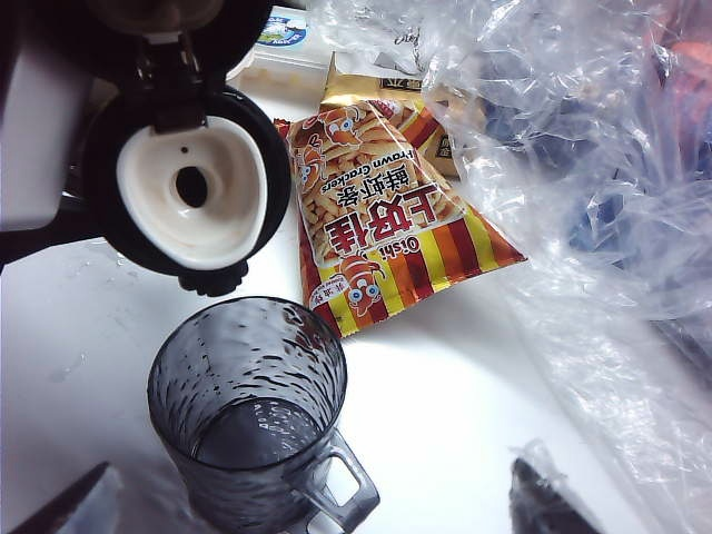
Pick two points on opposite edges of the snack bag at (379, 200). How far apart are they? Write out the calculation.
True size ~ 14.5 cm
Edges: (339, 108), (421, 298)
Apparent size = sqrt((421 - 339)**2 + (298 - 108)**2) = 207 px
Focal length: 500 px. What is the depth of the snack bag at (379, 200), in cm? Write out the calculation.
Depth = focal length * true size / apparent size = 500 * 14.5 / 207 = 35.0 cm
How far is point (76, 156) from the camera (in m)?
0.145
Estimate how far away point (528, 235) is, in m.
0.301
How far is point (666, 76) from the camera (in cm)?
26.4
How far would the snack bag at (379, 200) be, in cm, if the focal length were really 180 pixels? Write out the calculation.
Depth = focal length * true size / apparent size = 180 * 14.5 / 207 = 12.6 cm
